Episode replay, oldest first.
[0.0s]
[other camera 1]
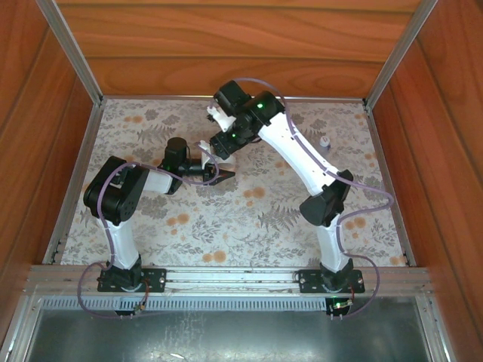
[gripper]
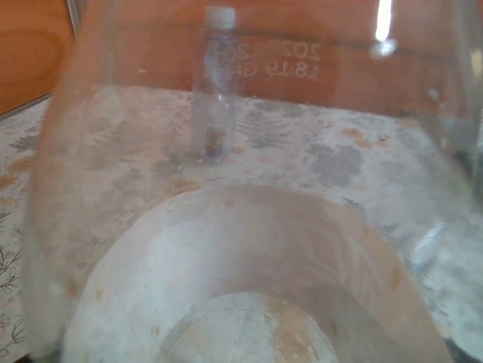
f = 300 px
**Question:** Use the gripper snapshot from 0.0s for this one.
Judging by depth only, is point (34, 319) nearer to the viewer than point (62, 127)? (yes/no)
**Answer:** Yes

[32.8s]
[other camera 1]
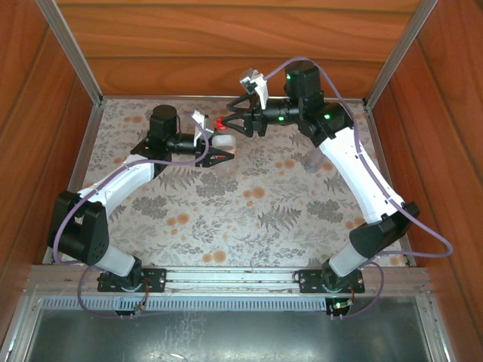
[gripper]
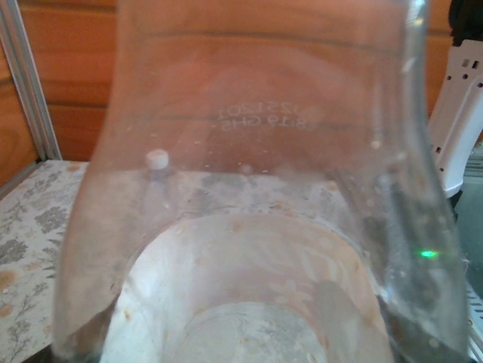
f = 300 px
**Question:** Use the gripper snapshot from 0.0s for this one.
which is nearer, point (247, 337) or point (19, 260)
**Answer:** It looks like point (247, 337) is nearer.

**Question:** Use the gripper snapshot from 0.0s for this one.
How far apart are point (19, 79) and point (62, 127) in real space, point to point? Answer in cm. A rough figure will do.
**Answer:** 22 cm

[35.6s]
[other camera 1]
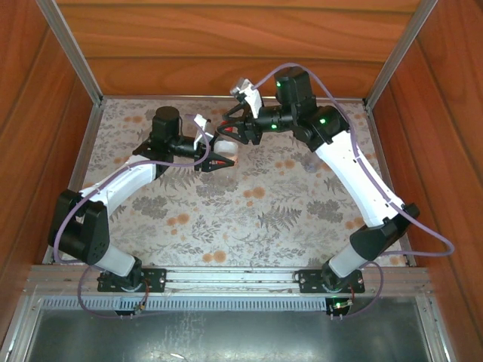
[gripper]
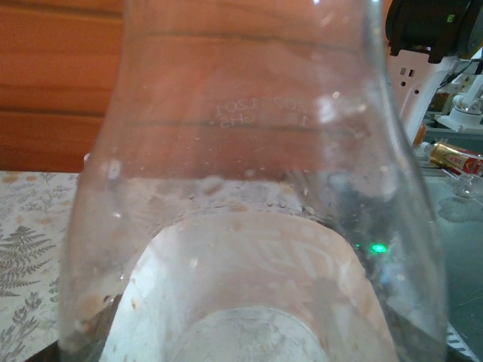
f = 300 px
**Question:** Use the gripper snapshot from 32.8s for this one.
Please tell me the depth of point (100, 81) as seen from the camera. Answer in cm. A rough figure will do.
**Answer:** Roughly 67 cm.

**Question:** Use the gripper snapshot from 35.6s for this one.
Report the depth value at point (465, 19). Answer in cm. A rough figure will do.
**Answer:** Point (465, 19) sits about 30 cm away.

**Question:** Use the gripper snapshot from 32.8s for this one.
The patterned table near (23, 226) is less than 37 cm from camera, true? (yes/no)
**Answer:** No

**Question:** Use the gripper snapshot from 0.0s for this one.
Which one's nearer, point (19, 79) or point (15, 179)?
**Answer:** Point (15, 179) is closest.

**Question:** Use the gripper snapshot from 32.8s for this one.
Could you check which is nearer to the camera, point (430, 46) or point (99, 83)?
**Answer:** It looks like point (430, 46) is nearer.

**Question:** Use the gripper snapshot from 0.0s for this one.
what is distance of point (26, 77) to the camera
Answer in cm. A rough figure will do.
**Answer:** Approximately 54 cm.

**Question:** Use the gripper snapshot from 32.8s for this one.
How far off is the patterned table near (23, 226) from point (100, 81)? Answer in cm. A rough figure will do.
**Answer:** Approximately 35 cm.

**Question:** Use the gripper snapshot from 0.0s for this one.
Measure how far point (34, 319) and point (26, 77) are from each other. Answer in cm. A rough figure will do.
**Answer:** That's roughly 51 cm.

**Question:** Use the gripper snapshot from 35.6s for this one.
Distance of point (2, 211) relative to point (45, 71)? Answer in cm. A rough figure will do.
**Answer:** approx 29 cm

